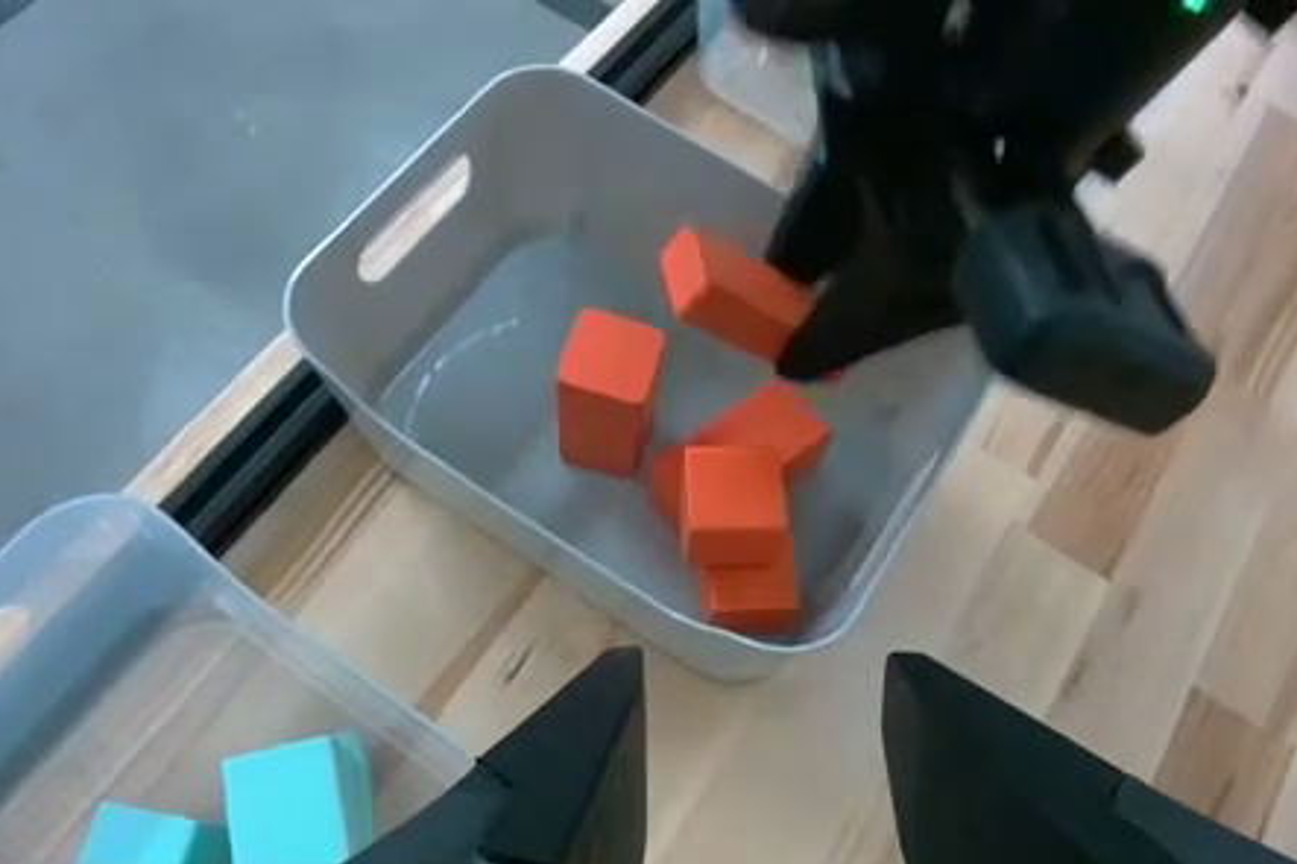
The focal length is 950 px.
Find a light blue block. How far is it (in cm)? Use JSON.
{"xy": [300, 789], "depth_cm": 25.8}
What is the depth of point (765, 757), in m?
0.32
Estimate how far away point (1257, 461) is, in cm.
39.2
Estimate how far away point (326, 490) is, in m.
0.34
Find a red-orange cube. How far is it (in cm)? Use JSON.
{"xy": [604, 367], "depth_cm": 30.2}
